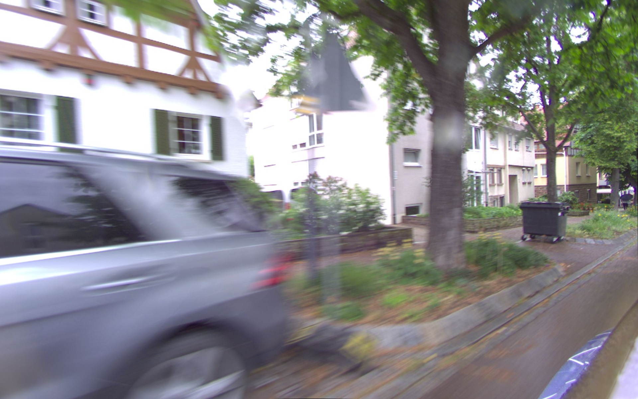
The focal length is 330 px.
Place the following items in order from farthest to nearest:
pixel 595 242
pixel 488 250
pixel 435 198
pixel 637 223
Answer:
pixel 637 223 → pixel 595 242 → pixel 488 250 → pixel 435 198

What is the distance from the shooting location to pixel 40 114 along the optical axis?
24.6 feet

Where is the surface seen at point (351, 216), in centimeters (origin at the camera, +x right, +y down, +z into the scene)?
(104, 57, 951)

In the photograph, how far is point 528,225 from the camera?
444 inches

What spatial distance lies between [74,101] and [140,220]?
778cm

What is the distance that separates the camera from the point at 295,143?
21.8 metres

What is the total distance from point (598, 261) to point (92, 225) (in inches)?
386

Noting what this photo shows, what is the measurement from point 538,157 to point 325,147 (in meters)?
28.3

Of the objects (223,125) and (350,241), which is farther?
(223,125)

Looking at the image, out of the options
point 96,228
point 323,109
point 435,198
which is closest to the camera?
point 96,228

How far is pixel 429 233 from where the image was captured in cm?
568

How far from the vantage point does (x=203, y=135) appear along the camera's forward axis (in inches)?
395

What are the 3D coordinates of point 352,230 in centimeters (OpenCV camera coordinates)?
(103, 92, 888)

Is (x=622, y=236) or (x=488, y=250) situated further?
(x=622, y=236)

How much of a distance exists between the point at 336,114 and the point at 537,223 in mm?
11107

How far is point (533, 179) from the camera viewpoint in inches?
1184

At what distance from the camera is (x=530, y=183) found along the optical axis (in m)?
29.4

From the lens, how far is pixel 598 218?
14734 millimetres

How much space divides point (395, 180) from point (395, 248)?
21.9 feet

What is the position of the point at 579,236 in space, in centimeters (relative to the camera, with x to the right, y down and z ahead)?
(882, 132, 1101)

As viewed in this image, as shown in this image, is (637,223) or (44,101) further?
(637,223)

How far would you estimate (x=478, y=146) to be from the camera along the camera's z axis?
71.1 ft

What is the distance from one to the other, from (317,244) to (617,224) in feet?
41.9
